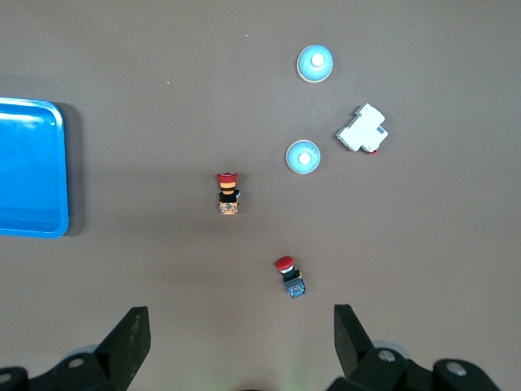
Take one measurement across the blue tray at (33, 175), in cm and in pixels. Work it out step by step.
True span ≈ 26.0 cm
Opposite edges: (34, 100), (34, 236)
Span in the image = 236 - 100 = 136 px
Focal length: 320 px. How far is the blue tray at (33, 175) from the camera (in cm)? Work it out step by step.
Depth = focal length * true span / span in the image = 320 * 26.0 / 136 = 61.2 cm
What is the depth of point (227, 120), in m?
0.595
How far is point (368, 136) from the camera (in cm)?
56.2
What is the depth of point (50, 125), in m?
0.600
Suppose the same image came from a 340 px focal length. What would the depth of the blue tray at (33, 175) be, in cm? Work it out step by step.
Depth = focal length * true span / span in the image = 340 * 26.0 / 136 = 65.0 cm
